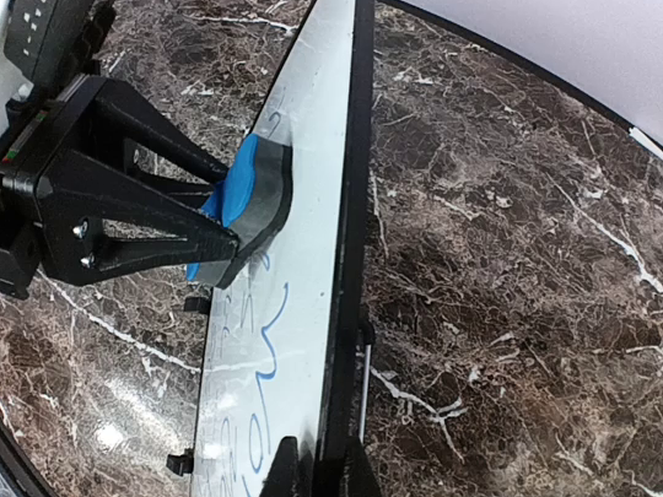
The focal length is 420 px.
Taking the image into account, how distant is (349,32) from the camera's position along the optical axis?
11.4cm

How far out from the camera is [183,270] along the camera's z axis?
15.63 inches

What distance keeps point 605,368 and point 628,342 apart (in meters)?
0.035

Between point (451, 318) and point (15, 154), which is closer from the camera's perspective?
point (15, 154)

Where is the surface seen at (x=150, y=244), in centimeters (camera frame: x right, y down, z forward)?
(-7.4, -0.1, 16.2)

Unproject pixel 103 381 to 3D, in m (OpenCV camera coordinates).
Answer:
(-0.231, 0.137, 0.372)

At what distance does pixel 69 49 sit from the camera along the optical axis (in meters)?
0.098

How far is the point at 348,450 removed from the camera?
0.083m

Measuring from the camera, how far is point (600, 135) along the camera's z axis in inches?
15.32

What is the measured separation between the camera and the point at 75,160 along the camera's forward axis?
12.7cm

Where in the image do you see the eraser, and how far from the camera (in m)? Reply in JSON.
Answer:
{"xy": [252, 194], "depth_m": 0.146}

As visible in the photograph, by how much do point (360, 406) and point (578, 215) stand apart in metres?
0.278

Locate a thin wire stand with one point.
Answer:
[365,377]

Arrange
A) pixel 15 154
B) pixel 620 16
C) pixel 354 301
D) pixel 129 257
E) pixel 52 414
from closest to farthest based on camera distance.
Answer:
pixel 354 301, pixel 15 154, pixel 129 257, pixel 620 16, pixel 52 414

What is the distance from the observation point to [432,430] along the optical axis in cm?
33.2

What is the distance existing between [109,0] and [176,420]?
356 mm

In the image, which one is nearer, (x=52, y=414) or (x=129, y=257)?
(x=129, y=257)

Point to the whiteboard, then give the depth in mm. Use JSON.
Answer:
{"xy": [349, 166], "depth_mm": 98}

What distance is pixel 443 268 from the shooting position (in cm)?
37.1

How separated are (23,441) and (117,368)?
0.172m
